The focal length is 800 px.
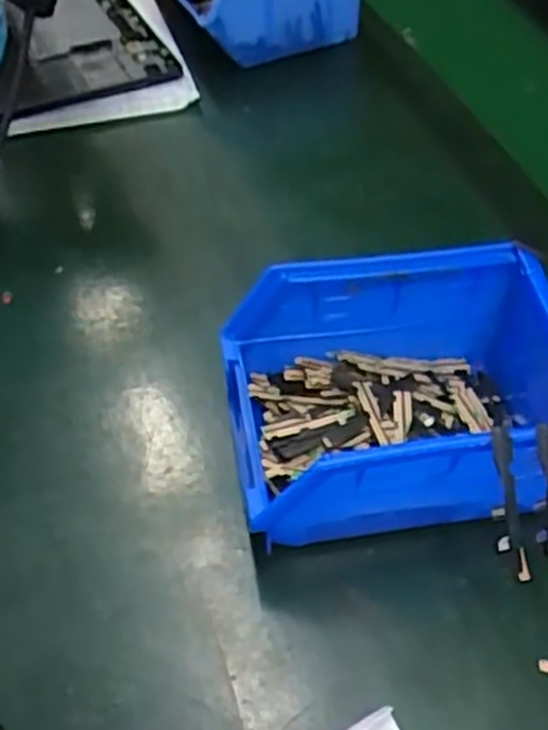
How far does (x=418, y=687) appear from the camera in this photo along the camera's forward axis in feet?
0.966

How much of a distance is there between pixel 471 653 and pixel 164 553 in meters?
0.133

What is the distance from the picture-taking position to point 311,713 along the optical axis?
0.287 meters

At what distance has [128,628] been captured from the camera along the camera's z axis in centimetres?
31.0

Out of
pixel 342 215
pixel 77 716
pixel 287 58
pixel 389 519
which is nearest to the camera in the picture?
pixel 77 716

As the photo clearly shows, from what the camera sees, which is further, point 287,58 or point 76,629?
point 287,58

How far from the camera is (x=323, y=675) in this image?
298 mm

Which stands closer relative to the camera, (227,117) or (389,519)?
(389,519)

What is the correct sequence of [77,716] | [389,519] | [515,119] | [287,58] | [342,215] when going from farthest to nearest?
[515,119], [287,58], [342,215], [389,519], [77,716]

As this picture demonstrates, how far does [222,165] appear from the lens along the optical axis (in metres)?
0.526

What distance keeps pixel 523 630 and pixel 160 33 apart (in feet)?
1.648

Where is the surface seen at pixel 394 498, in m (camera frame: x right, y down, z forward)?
(0.049, 0.054, 0.315)

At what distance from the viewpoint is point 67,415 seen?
382 millimetres

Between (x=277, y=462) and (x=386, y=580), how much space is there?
0.067 meters

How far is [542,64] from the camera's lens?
1.098m

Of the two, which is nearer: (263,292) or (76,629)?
(76,629)

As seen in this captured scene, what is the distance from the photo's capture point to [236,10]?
1.834 feet

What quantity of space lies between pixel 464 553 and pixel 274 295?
0.137 m

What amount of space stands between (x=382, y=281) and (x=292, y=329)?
45mm

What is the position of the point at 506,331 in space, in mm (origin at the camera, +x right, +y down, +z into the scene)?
(109, -15, 372)

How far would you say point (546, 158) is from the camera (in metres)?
1.255

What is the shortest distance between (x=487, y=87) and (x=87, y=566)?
95.4 centimetres

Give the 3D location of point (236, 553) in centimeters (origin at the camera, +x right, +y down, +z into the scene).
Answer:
(-1.6, 8.1, 33.5)
